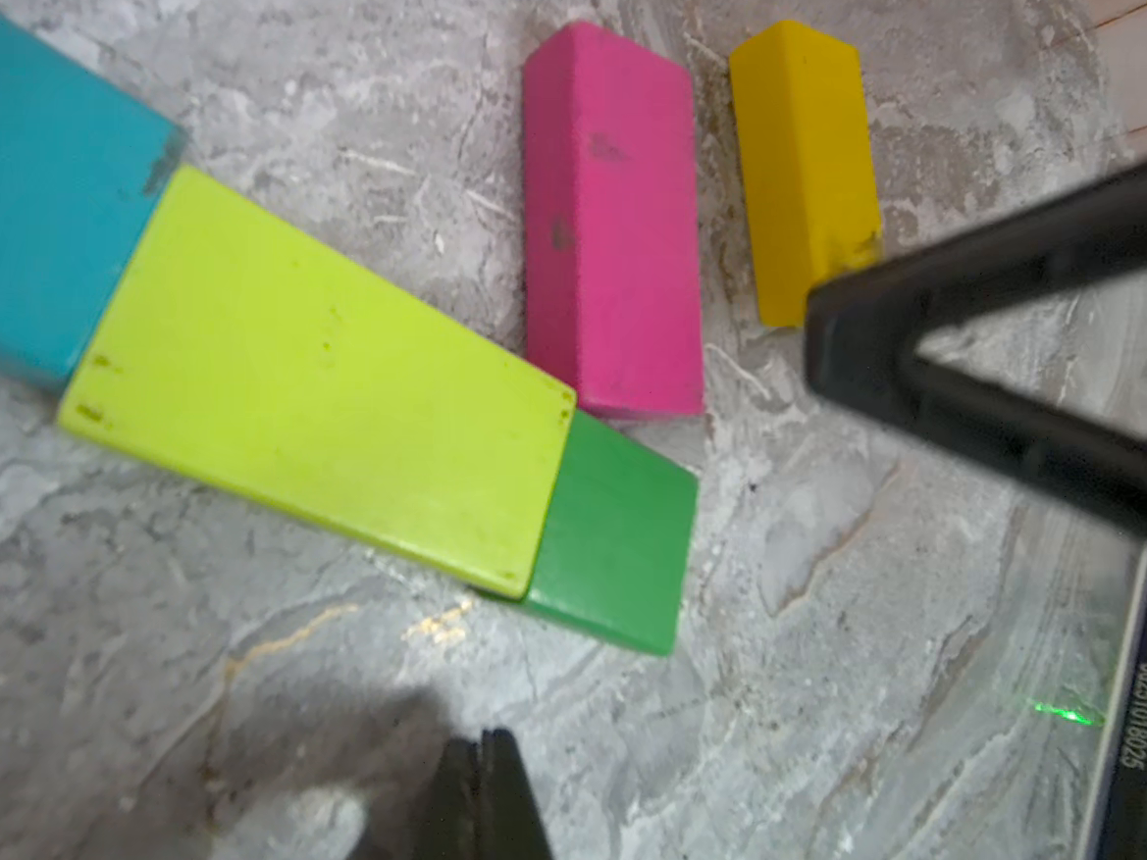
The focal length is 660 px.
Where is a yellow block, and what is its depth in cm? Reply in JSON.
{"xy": [271, 376], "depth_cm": 7.4}
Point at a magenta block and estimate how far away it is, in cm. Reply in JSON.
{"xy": [610, 199], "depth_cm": 10.6}
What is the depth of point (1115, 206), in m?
0.09
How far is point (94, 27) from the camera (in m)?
0.08
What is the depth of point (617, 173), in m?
0.11
